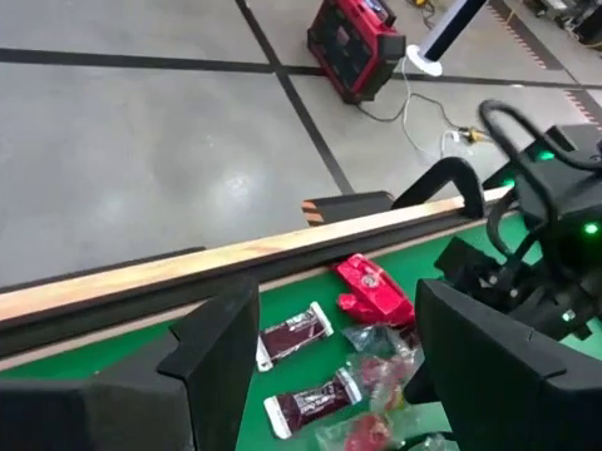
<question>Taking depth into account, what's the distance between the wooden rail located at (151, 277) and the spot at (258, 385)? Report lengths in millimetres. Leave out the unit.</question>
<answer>118</answer>
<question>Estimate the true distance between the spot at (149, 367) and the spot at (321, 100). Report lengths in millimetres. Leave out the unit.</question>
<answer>2136</answer>
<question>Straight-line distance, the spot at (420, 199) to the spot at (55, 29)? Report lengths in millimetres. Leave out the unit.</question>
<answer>1710</answer>
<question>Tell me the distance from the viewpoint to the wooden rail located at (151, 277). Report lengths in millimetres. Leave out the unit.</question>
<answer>313</answer>
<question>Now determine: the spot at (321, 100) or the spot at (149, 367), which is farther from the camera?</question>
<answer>spot at (321, 100)</answer>
